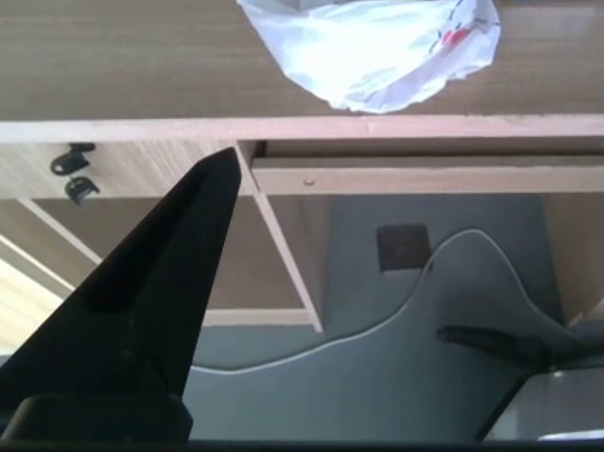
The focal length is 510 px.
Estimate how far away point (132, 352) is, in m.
0.080
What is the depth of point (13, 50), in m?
0.463
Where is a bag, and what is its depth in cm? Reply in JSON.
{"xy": [352, 36], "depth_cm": 36.1}
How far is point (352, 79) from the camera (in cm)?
38.2
